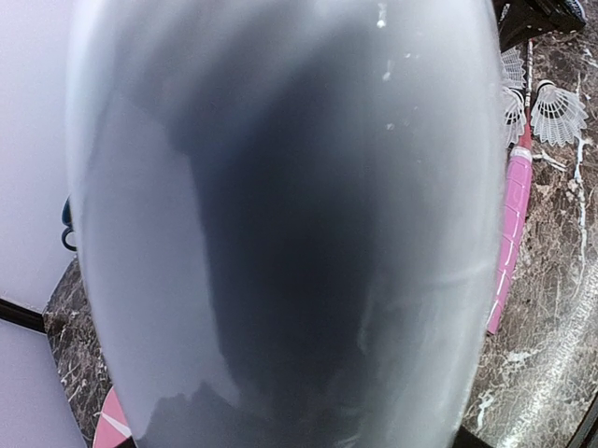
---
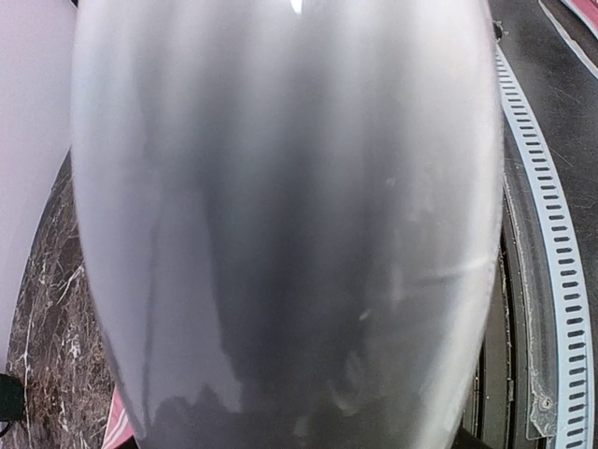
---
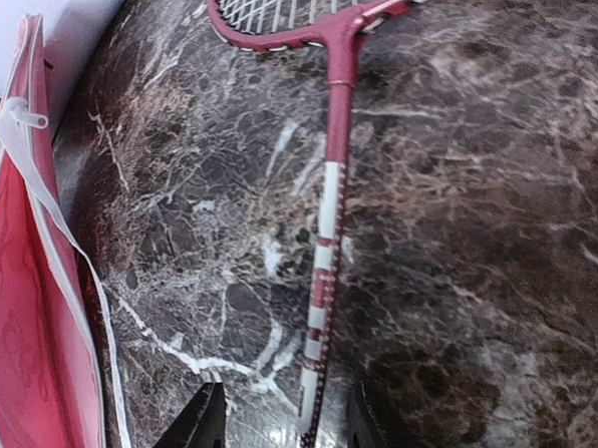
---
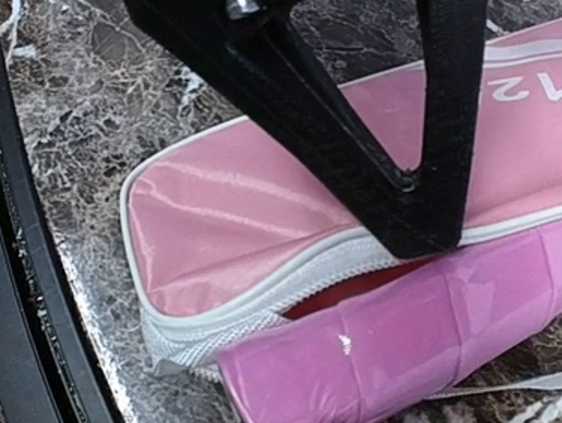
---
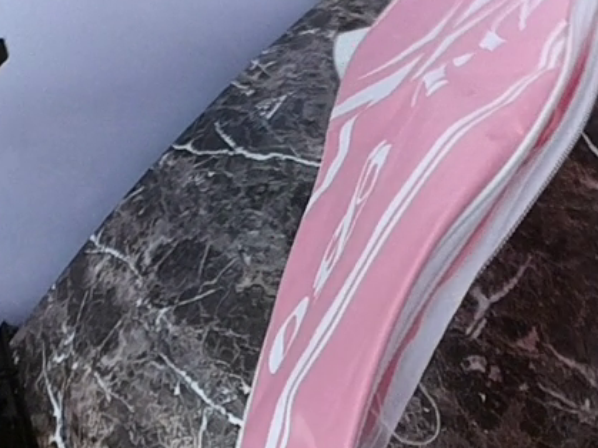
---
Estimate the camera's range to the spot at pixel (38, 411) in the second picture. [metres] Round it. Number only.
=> 0.33
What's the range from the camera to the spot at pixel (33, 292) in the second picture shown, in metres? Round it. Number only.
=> 0.43
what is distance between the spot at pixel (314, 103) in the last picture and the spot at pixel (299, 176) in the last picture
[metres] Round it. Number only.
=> 0.11
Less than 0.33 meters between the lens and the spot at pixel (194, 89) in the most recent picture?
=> no
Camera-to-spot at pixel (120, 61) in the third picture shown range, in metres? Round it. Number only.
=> 0.26
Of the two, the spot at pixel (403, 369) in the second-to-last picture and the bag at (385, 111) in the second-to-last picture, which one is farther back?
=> bag at (385, 111) in the second-to-last picture
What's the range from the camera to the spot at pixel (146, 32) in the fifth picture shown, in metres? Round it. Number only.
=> 0.61
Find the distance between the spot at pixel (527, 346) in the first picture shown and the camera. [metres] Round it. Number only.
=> 0.19
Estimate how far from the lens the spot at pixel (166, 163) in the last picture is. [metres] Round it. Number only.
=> 0.61
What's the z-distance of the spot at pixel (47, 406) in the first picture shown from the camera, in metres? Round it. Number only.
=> 0.37
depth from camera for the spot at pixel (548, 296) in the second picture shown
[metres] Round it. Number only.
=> 0.21
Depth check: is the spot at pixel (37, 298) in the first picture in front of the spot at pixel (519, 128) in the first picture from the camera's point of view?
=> no
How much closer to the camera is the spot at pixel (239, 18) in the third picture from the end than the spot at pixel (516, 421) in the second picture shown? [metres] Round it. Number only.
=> 0.03
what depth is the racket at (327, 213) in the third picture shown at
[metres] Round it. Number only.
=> 0.09
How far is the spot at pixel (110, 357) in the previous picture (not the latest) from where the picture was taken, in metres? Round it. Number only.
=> 0.16
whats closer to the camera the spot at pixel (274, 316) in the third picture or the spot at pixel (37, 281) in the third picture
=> spot at pixel (274, 316) in the third picture
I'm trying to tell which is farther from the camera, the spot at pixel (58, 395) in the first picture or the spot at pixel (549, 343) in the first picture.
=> spot at pixel (58, 395) in the first picture
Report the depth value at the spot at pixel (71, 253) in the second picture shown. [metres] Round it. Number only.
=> 0.43
